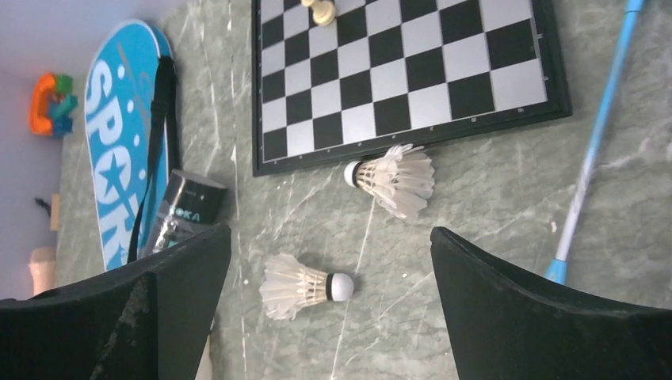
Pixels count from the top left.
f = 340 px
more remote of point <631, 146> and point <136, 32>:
Point <136, 32>
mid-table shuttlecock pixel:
<297, 286>
